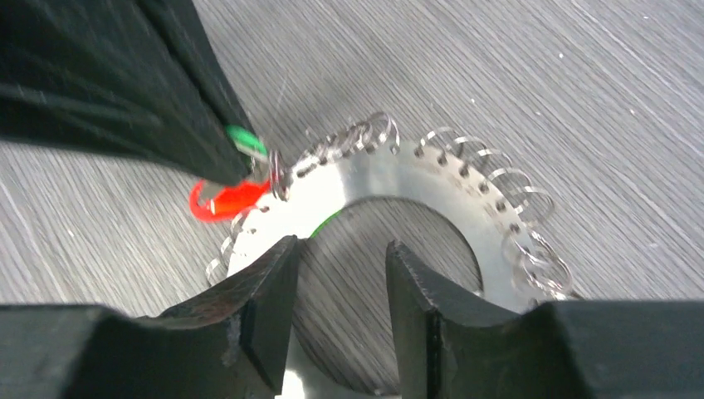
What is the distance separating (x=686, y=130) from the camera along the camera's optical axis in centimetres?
17.2

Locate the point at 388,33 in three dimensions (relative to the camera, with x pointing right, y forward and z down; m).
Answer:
(0.022, 0.193, -0.092)

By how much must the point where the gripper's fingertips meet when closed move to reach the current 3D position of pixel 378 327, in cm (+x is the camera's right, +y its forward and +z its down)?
(1.7, 1.2, 3.8)

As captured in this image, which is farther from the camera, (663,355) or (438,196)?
(438,196)

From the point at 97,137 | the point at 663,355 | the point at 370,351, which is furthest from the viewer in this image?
the point at 370,351

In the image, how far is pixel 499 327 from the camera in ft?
0.137

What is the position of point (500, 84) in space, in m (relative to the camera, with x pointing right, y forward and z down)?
(0.078, 0.183, -0.061)

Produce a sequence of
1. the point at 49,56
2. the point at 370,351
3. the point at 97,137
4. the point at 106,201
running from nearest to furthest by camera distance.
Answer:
the point at 49,56 → the point at 97,137 → the point at 370,351 → the point at 106,201

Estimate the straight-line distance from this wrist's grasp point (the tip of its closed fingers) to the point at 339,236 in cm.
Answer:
2.2

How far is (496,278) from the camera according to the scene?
16.3cm

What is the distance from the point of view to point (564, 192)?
17.0cm

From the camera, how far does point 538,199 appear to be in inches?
6.67

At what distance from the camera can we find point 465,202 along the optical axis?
171 mm

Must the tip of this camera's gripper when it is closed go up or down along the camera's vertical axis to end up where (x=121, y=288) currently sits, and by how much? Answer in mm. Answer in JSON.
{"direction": "down", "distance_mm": 23}

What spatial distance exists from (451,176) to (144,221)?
153mm

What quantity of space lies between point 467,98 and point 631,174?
0.085 meters

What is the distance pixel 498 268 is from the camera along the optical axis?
0.164m

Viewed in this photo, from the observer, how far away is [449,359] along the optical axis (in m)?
0.060

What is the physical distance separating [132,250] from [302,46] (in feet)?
0.449

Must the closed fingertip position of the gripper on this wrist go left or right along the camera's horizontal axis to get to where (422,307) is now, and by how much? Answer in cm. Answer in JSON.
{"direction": "right", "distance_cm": 2.0}

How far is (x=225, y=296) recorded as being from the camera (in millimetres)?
85

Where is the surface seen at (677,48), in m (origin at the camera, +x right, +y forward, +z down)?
(0.169, 0.182, -0.079)

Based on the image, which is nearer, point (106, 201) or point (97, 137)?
point (97, 137)

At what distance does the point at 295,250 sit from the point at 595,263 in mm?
135

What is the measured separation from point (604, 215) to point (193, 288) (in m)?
0.197

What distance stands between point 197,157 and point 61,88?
1.51 inches

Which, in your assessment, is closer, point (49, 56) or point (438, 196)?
point (49, 56)
